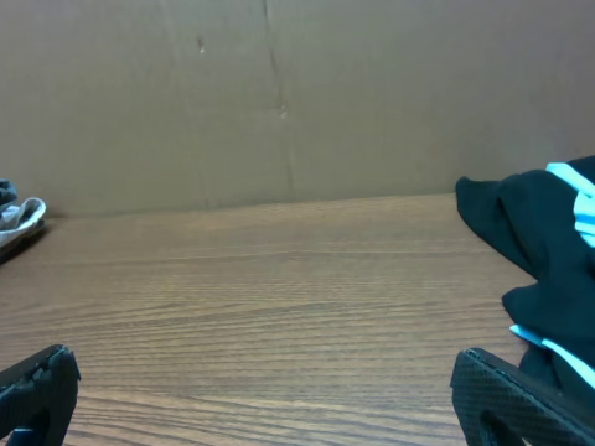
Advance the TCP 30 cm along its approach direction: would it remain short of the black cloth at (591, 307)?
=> No
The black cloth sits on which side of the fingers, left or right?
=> I'm going with right.
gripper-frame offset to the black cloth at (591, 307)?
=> It's 25.1 cm right, 11.6 cm down and 18.1 cm forward in the gripper's frame.
